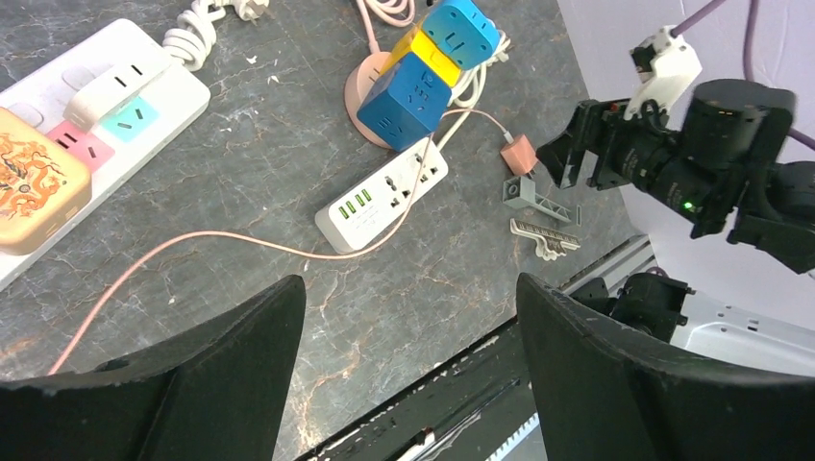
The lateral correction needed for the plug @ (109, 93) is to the left.
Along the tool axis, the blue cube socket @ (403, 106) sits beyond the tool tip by 0.241 m.
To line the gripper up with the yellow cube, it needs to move 0.005 m to the right.
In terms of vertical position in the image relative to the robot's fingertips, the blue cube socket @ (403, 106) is further up.
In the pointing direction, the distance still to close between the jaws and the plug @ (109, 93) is 0.136 m.
